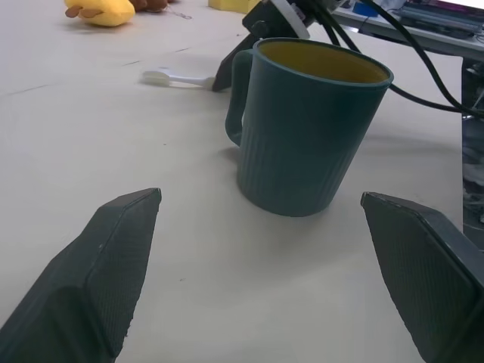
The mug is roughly 0.090m across.
